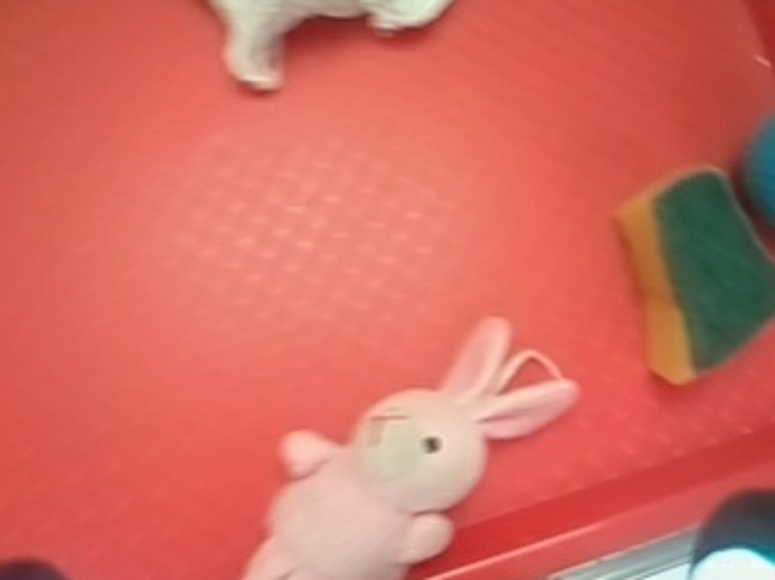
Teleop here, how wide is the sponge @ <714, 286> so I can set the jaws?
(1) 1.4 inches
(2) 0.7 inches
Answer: 1
